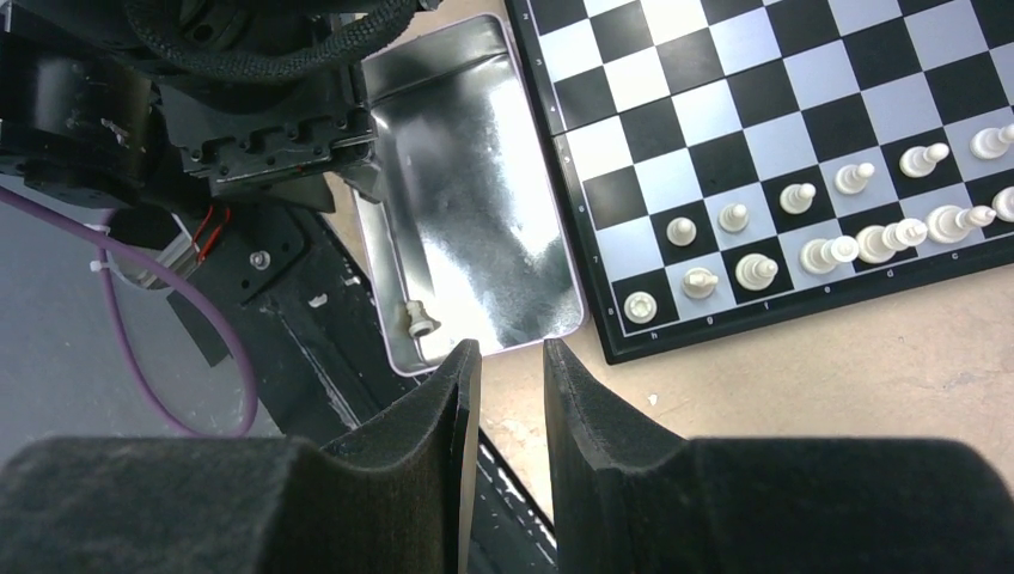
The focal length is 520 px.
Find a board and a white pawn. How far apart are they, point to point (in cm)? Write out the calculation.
Board: pixel (713, 101), depth ≈ 29.6 cm
White pawn: pixel (920, 160), depth ≈ 26.5 cm
Gap across the image ≈ 10.5 cm
Depth gap = 29.6 - 26.5 = 3.1 cm
Total distance = √(gap across the image² + depth gap²) = √(10.5² + 3.1²) = 10.9 cm
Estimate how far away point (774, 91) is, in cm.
28.9
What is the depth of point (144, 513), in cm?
3.1
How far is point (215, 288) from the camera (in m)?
0.37
